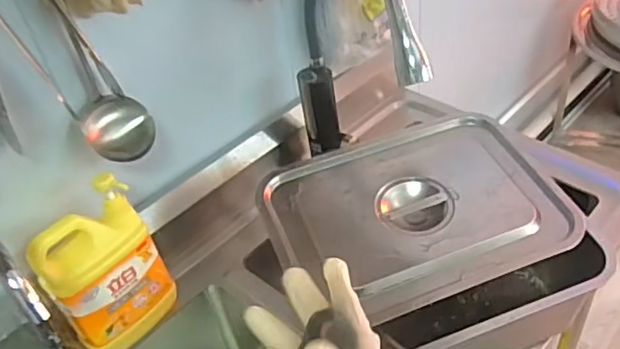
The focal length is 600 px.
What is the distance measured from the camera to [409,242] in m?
0.760

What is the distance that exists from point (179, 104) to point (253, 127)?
0.154 meters

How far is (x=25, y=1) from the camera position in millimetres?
716

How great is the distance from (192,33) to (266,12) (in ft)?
0.476

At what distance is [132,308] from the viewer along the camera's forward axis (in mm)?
838

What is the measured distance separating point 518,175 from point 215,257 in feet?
1.628

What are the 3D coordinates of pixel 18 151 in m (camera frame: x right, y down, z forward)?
(-0.354, -0.027, 0.765)

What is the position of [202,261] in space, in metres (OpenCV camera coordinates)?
(-0.171, 0.141, 0.973)

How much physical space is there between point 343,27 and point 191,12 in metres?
0.281

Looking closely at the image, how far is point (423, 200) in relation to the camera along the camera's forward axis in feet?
2.649

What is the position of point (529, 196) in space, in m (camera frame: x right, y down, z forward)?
(0.299, 0.030, 0.791)

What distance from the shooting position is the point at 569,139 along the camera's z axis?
2130 mm

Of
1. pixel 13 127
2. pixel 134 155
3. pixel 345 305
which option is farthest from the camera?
pixel 134 155

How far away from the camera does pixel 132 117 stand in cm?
83.4

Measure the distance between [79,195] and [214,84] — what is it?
0.884ft

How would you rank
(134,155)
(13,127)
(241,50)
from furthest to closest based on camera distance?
(241,50), (134,155), (13,127)

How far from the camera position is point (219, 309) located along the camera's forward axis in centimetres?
94.3

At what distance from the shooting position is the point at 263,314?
0.362 m

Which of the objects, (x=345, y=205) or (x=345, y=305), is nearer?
(x=345, y=305)

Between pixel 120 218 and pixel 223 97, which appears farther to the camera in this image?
pixel 223 97

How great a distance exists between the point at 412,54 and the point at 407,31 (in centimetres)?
3.1

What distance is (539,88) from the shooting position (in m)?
1.929

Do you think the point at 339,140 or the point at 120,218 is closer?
the point at 120,218
